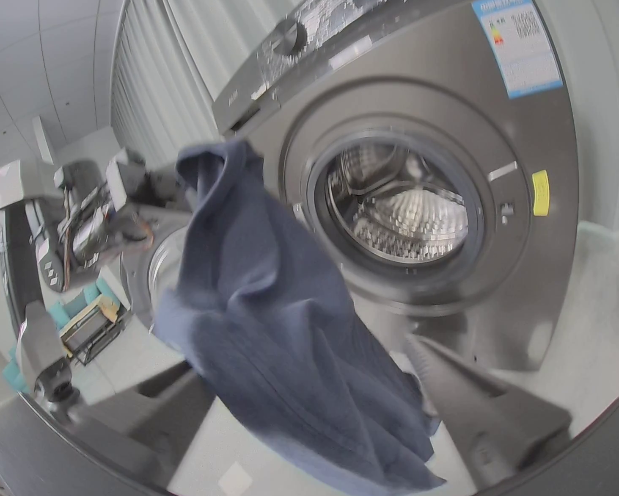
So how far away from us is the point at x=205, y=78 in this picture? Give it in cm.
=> ~99.0 centimeters
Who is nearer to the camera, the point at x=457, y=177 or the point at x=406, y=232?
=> the point at x=457, y=177
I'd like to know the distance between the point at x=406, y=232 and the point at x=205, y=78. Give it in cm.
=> ~135.5 centimeters
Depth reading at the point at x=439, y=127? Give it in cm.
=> ~21.9 centimeters
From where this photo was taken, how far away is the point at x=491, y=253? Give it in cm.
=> ~26.8 centimeters
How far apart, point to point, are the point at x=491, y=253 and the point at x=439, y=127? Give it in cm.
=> ~20.1 centimeters
